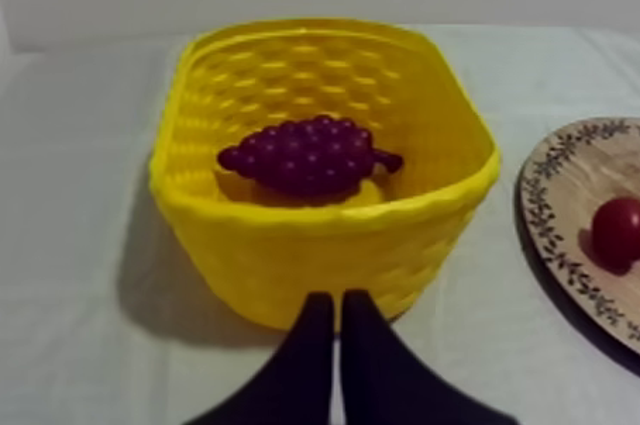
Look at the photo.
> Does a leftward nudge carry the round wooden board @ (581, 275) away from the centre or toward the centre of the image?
Toward the centre
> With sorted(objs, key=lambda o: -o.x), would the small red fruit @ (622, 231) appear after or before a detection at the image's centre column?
Before
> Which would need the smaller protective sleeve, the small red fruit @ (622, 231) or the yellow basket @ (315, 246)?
The small red fruit
